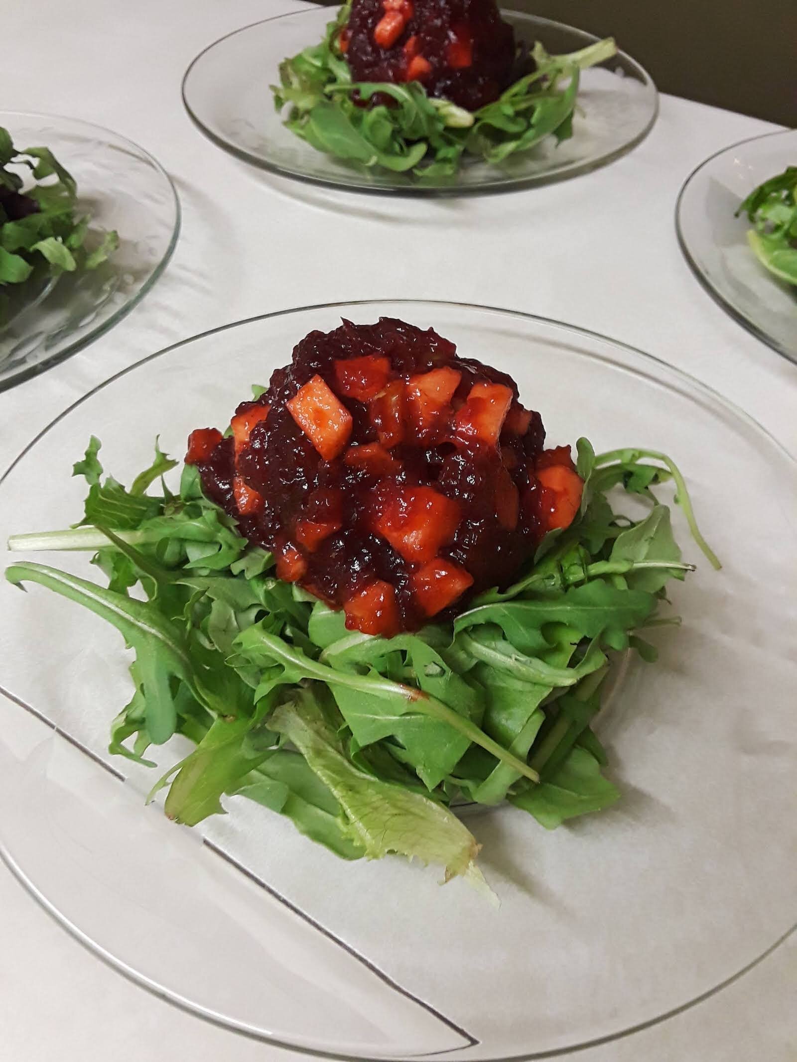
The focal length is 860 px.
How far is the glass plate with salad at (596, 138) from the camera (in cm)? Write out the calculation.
Edge pixels: (182, 99), (657, 108)
Physical span ~ 19.4 cm
Span in the image = sqrt((657 - 182)**2 + (108 - 99)**2) = 475 px
Distance = focal length * physical span / span in the image = 860 * 19.4 / 475 = 35.1 cm
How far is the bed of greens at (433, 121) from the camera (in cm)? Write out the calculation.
Edge pixels: (279, 72), (574, 117)
Physical span ~ 11.8 cm
Span in the image = sqrt((574 - 279)**2 + (117 - 72)**2) = 298 px
Distance = focal length * physical span / span in the image = 860 * 11.8 / 298 = 34.1 cm
